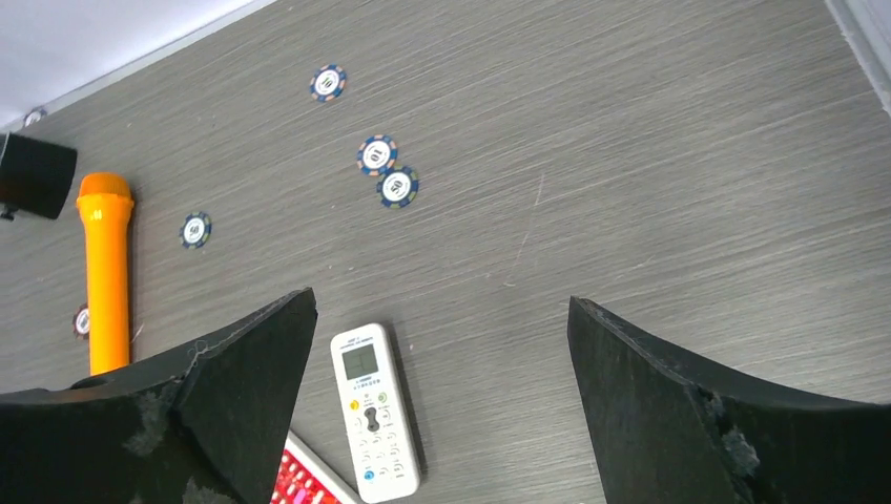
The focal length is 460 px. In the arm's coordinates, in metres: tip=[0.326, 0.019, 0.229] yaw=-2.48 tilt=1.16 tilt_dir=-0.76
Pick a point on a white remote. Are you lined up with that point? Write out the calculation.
White remote: at (378, 435)
Spot straight below the gripper: (536, 343)
Offset right in the picture ≈ -0.120 m
Offset up in the picture ≈ -0.069 m
Picture right, in the arm's axes = (cos(yaw), sin(yaw)) = (cos(-2.48), sin(-2.48)) = (-0.789, -0.614)
Picture up, in the arm's axes = (-sin(yaw), cos(yaw)) = (0.614, -0.789)
Move = offset right * picture right + offset up * picture up = -0.120 * (-0.789, -0.614) + (-0.069) * (0.614, -0.789) = (0.052, 0.128) m
New position = tip + move = (0.326, 0.019) + (0.052, 0.128) = (0.378, 0.147) m
Length of the move = sqrt(0.052^2 + 0.128^2) = 0.138 m
Lined up (within 0.02 m)? 0.138 >= 0.02, so no
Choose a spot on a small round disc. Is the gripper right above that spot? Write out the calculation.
Small round disc: at (375, 158)
Spot straight below the gripper: (536, 343)
Offset right in the picture ≈ -0.140 m
Offset up in the picture ≈ 0.171 m
Picture right, in the arm's axes = (cos(yaw), sin(yaw)) = (cos(-2.48), sin(-2.48)) = (-0.789, -0.614)
Picture up, in the arm's axes = (-sin(yaw), cos(yaw)) = (0.614, -0.789)
Move = offset right * picture right + offset up * picture up = -0.140 * (-0.789, -0.614) + 0.171 * (0.614, -0.789) = (0.215, -0.049) m
New position = tip + move = (0.326, 0.019) + (0.215, -0.049) = (0.541, -0.030) m
Length of the move = sqrt(0.215^2 + (-0.049)^2) = 0.221 m
Lined up (within 0.02 m)? 0.221 >= 0.02, so no
